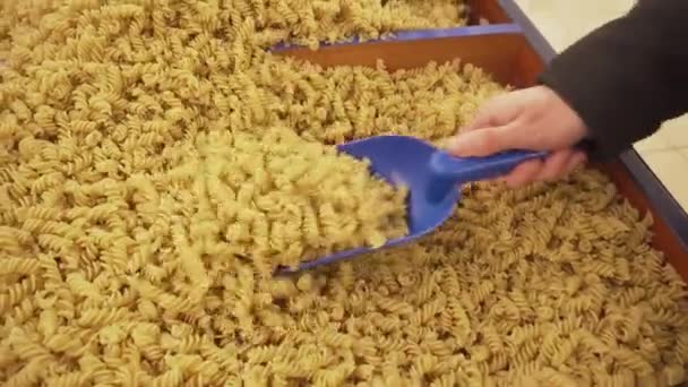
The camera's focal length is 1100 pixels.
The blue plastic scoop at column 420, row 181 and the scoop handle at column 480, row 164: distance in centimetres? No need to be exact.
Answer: I get 8 cm.
